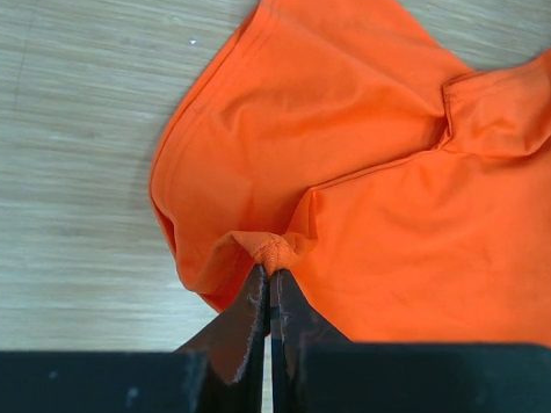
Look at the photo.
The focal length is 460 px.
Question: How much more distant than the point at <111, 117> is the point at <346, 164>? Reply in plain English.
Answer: Depth difference is 54 mm.

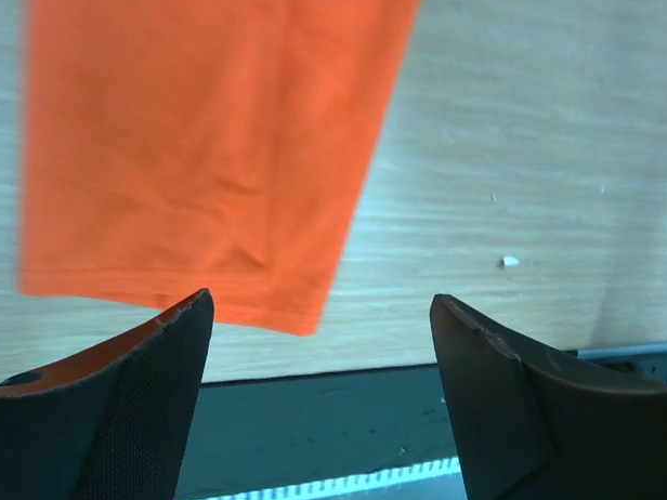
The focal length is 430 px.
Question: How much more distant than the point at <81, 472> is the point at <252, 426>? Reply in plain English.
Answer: Depth difference is 258 mm.

